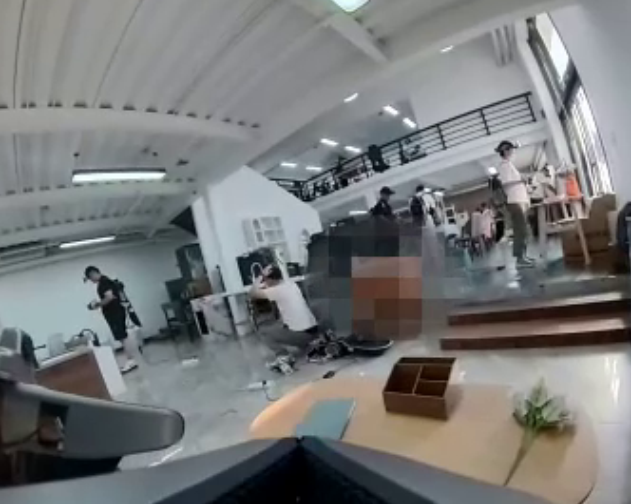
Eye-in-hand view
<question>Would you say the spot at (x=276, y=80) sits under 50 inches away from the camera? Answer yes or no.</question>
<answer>No.</answer>
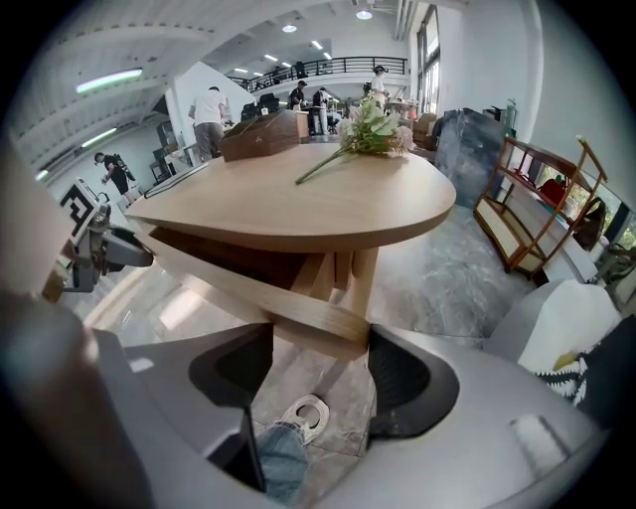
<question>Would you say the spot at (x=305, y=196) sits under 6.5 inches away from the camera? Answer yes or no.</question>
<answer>Yes.</answer>
